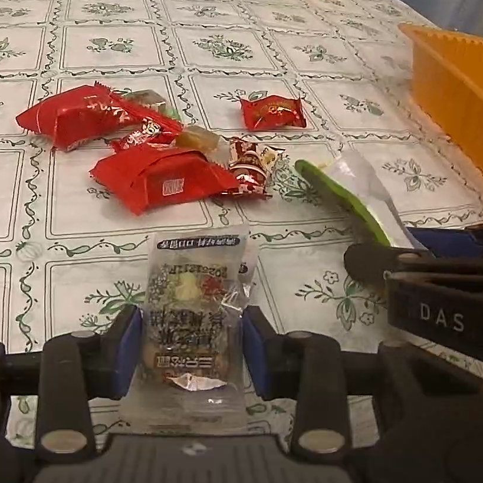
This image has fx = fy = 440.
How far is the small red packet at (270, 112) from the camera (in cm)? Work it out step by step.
Physical size ≈ 4.1 cm
Edges: (243, 114), (302, 110)
Size in the image = sqrt((302 - 243)^2 + (114 - 110)^2) = 59 px
Depth = focal length * physical size / size in the image = 440 * 4.1 / 59 = 30.6 cm
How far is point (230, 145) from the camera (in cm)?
26.7
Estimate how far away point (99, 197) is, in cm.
23.5
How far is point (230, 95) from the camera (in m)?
0.328
